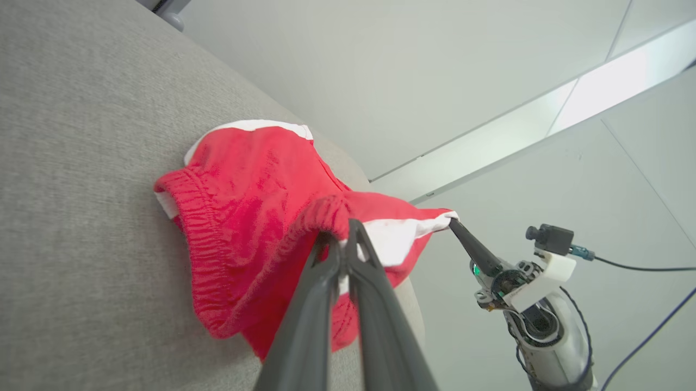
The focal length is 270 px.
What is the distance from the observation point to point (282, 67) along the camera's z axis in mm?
651

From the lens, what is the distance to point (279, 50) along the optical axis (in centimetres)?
61.7

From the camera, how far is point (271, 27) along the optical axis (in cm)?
56.7

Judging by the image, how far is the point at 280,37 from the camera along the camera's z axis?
592mm

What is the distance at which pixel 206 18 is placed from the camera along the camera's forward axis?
50.9 centimetres

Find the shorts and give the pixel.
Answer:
(245, 206)

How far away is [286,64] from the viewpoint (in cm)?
64.9

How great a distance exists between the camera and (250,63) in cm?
62.2
